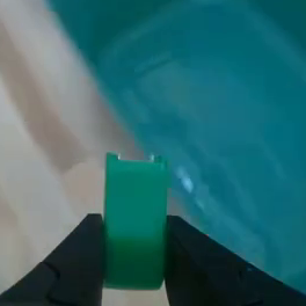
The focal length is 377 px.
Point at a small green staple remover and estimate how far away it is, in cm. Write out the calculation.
Pixel: (134, 223)
Edges: (131, 289), (138, 160)
Apparent size = sqrt((138 - 131)^2 + (289 - 160)^2) = 129 px
Actual size: about 3.4 cm
Depth = focal length * actual size / apparent size = 377 * 3.4 / 129 = 9.9 cm
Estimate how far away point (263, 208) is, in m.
0.27
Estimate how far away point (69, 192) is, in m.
0.30
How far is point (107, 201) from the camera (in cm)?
10.1
